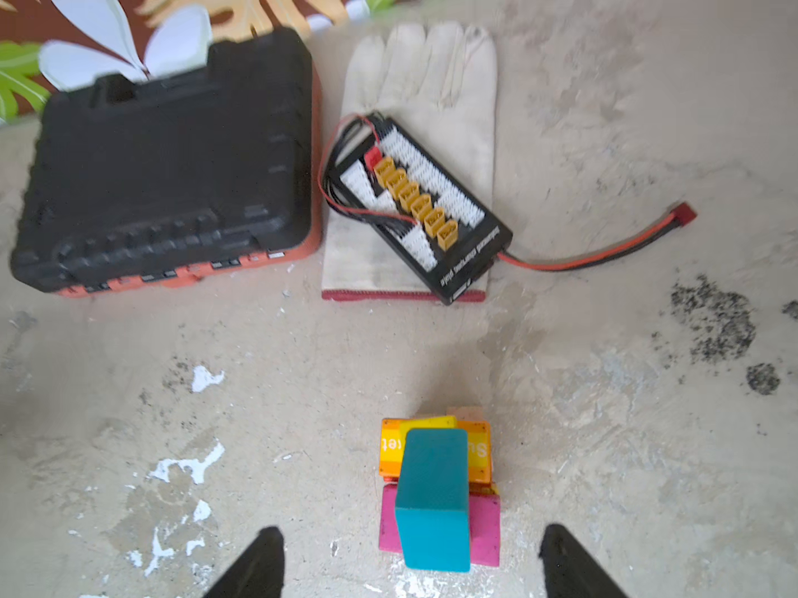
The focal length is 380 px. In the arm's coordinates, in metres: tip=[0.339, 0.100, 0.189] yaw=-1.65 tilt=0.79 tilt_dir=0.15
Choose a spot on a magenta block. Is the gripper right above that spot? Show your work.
Magenta block: pixel (484, 532)
Where the gripper would land: (441, 514)
Error right in the picture ≈ 0.016 m
Error up in the picture ≈ -0.012 m
Picture right, in the arm's axes = (cos(yaw), sin(yaw)) = (cos(-1.65), sin(-1.65)) = (-0.079, -0.997)
Picture up, in the arm's axes = (-sin(yaw), cos(yaw)) = (0.997, -0.079)
Move = error right · picture right + error up · picture up = 0.016 · (-0.079, -0.997) + (-0.012) · (0.997, -0.079) = (-0.013, -0.015) m
Target = tip + move = (0.339, 0.100) + (-0.013, -0.015) = (0.326, 0.085) m
Distance to move = √((-0.013)² + (-0.015)²) = 0.01985 m
Lined up (within 0.02 m)? 0.01985 < 0.02, so yes
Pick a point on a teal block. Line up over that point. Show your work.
Teal block: pixel (434, 494)
Where the gripper would land: (441, 514)
Error right in the picture ≈ -0.004 m
Error up in the picture ≈ 0.007 m
Picture right, in the arm's axes = (cos(yaw), sin(yaw)) = (cos(-1.65), sin(-1.65)) = (-0.079, -0.997)
Picture up, in the arm's axes = (-sin(yaw), cos(yaw)) = (0.997, -0.079)
Move = error right · picture right + error up · picture up = -0.004 · (-0.079, -0.997) + 0.007 · (0.997, -0.079) = (0.007, 0.003) m
Target = tip + move = (0.339, 0.100) + (0.007, 0.003) = (0.346, 0.103) m
Distance to move = √(0.007² + 0.003²) = 0.008 m
Lined up already (within 0.02 m)? 0.008 < 0.02, so yes
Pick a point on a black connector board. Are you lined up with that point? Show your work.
Black connector board: pixel (420, 210)
Where the gripper would land: (441, 514)
Error right in the picture ≈ -0.020 m
Error up in the picture ≈ 0.185 m
Picture right, in the arm's axes = (cos(yaw), sin(yaw)) = (cos(-1.65), sin(-1.65)) = (-0.079, -0.997)
Picture up, in the arm's axes = (-sin(yaw), cos(yaw)) = (0.997, -0.079)
Move = error right · picture right + error up · picture up = -0.020 · (-0.079, -0.997) + 0.185 · (0.997, -0.079) = (0.186, 0.005) m
Target = tip + move = (0.339, 0.100) + (0.186, 0.005) = (0.525, 0.105) m
Distance to move = √(0.186² + 0.005²) = 0.186 m
Lined up (within 0.02 m)? 0.186 ≥ 0.02, so no
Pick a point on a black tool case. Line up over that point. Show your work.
Black tool case: pixel (165, 174)
Where the gripper would land: (441, 514)
Error right in the picture ≈ -0.223 m
Error up in the picture ≈ 0.226 m
Picture right, in the arm's axes = (cos(yaw), sin(yaw)) = (cos(-1.65), sin(-1.65)) = (-0.079, -0.997)
Picture up, in the arm's axes = (-sin(yaw), cos(yaw)) = (0.997, -0.079)
Move = error right · picture right + error up · picture up = -0.223 · (-0.079, -0.997) + 0.226 · (0.997, -0.079) = (0.243, 0.204) m
Target = tip + move = (0.339, 0.100) + (0.243, 0.204) = (0.582, 0.304) m
Distance to move = √(0.243² + 0.204²) = 0.317 m
Lined up already (within 0.02 m)? 0.317 ≥ 0.02, so no
